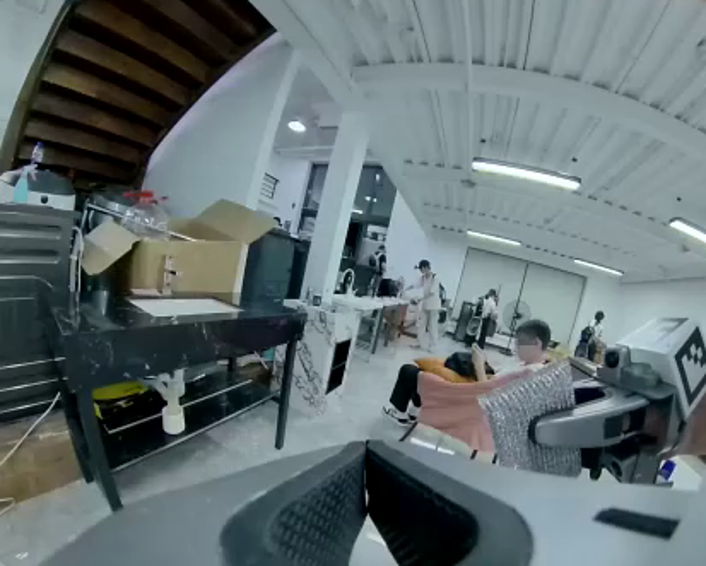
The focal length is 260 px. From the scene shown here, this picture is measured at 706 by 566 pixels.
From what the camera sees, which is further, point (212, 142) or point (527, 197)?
point (527, 197)

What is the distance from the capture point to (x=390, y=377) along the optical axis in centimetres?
287.8

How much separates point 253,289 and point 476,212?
14.615 ft

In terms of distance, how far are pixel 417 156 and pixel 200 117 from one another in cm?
275.6

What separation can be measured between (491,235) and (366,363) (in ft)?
11.552

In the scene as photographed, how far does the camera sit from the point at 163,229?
3.741 ft

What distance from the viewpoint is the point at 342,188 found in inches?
92.73

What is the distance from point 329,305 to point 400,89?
2.141 m

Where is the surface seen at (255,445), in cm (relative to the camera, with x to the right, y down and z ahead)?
(-60.2, 97.4, 133.4)

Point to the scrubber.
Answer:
(529, 414)

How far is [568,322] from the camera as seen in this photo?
424.6cm

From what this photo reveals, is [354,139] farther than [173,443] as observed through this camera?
Yes

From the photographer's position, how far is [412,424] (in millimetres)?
1837

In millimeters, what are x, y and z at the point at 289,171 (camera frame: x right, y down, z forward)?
(-1254, -2228, 4944)

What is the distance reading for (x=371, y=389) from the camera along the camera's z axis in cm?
248.0

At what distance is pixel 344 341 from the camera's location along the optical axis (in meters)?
1.951

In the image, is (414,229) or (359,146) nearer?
(359,146)

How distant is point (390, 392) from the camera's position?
8.114 ft
